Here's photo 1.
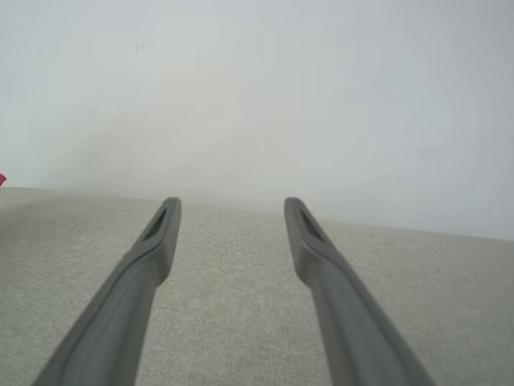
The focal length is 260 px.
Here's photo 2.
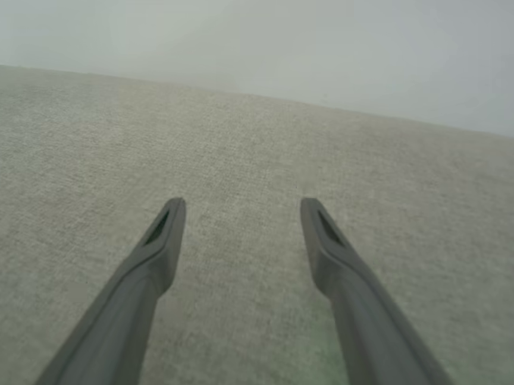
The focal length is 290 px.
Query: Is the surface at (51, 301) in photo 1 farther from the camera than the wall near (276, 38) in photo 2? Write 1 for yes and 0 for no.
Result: 0
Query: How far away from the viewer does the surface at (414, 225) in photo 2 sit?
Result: about 141 mm
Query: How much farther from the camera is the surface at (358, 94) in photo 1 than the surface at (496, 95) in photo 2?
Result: 82 mm
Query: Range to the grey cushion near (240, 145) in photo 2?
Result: about 190 mm
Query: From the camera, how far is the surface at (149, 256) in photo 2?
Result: about 81 mm
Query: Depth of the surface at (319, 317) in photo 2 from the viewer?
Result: about 102 mm
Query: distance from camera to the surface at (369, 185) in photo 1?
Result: about 530 mm
